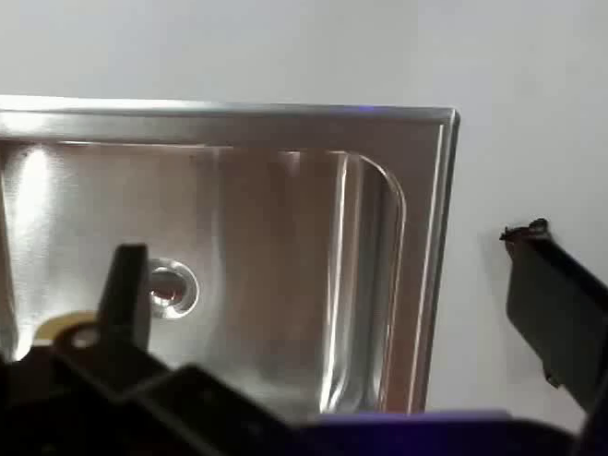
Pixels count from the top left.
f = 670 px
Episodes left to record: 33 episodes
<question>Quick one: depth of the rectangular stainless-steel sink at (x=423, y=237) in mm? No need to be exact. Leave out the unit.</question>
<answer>527</answer>
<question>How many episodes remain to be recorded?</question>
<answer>There are 33 episodes left to record.</answer>
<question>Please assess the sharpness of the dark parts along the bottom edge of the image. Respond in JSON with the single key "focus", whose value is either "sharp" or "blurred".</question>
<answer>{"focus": "blurred"}</answer>
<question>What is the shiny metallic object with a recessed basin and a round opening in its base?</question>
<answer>It is a stainless-steel sink.</answer>
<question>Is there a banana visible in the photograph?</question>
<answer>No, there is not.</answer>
